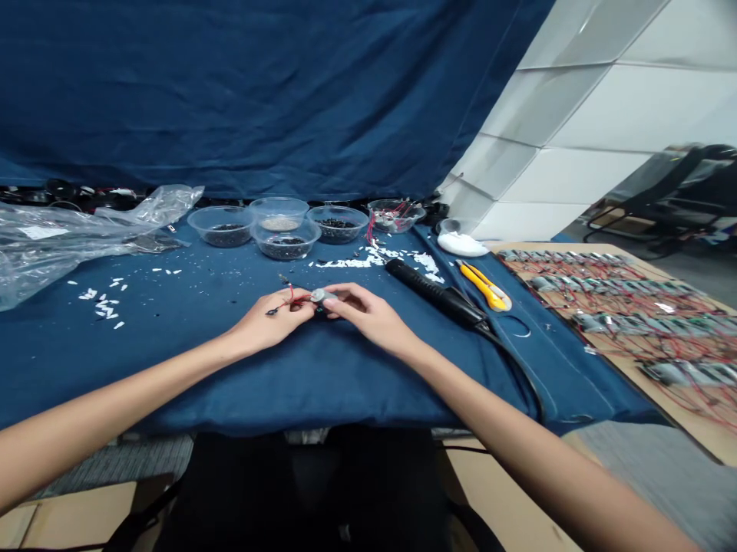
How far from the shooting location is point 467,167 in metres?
0.67

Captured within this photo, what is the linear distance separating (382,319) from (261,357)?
0.17 metres

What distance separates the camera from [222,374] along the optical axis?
25.7 cm

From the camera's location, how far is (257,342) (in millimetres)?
229

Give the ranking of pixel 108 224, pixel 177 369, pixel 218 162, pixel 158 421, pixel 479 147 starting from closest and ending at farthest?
1. pixel 177 369
2. pixel 158 421
3. pixel 108 224
4. pixel 218 162
5. pixel 479 147

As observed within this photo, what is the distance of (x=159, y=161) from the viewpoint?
18.03 inches

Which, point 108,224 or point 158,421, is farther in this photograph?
point 108,224

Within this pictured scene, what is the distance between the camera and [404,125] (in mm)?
533

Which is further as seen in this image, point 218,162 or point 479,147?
point 479,147

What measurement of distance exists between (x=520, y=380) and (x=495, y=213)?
0.46 metres

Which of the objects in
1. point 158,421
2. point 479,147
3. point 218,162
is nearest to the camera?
point 158,421

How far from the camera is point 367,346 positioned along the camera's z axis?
1.136ft

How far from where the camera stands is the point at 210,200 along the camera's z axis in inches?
22.94

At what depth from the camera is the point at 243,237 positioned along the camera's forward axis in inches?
18.87

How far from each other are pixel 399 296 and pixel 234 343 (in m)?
0.31

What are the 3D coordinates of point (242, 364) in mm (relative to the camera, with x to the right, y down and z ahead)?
(-156, 149, 273)

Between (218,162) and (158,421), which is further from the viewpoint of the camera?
(218,162)

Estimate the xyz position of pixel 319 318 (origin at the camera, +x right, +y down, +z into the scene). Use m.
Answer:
(-0.073, 0.086, 0.355)

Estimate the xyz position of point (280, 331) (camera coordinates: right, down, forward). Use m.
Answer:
(-0.095, 0.081, 0.249)

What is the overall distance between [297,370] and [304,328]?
74mm

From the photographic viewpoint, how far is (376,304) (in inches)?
12.04

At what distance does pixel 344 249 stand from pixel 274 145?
35.5 centimetres

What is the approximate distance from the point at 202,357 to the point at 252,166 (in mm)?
587
